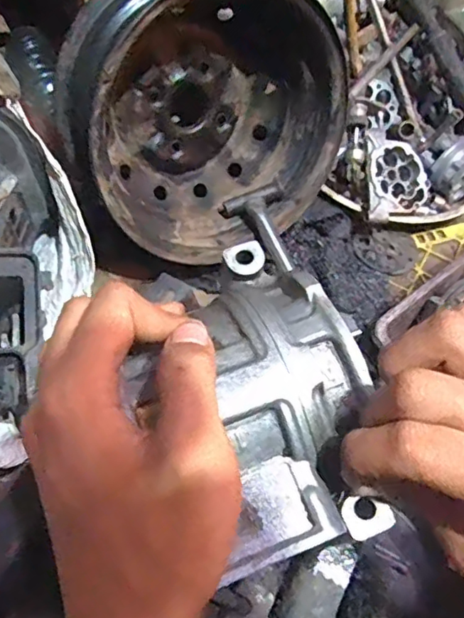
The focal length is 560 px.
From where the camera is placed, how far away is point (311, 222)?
2.884 ft

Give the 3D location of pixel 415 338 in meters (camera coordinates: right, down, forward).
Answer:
(0.071, 0.011, 0.218)

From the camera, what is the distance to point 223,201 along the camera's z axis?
2.742 ft

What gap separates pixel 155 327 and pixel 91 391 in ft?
0.12

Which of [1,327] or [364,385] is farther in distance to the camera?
[1,327]

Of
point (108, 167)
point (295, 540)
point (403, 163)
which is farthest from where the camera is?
point (403, 163)

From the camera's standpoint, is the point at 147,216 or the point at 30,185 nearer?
the point at 30,185

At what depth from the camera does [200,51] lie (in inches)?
29.19

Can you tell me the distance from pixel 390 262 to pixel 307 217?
0.487 ft

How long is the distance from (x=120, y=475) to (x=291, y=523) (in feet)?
0.25

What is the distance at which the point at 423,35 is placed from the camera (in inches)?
35.49

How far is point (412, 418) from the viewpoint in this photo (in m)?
0.20

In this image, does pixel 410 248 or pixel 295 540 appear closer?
pixel 295 540

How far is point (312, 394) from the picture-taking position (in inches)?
9.02

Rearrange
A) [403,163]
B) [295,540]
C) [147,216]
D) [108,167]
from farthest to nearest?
1. [403,163]
2. [147,216]
3. [108,167]
4. [295,540]

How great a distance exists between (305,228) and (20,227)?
42.5cm

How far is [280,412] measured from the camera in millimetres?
228

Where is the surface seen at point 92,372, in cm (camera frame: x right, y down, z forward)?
(-5.0, 2.3, 19.9)

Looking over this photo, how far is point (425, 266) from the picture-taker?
2.914ft

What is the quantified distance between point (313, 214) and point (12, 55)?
20.16 inches

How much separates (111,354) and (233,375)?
0.05 m

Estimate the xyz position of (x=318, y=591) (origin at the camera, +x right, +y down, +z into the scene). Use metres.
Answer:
(0.043, 0.141, 0.281)

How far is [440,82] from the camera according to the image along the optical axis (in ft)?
2.97
